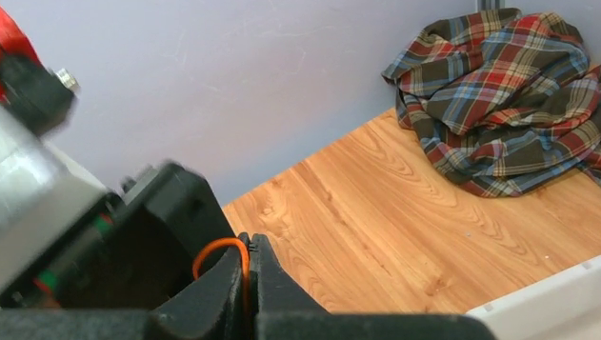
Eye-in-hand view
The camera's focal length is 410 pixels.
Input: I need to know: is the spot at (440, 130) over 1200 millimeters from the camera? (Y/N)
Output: N.
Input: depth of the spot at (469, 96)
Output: Around 599 millimeters.
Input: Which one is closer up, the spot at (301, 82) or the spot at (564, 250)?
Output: The spot at (564, 250).
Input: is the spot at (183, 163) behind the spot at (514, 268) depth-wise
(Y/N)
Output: Y.
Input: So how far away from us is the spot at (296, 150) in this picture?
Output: Around 751 millimeters.
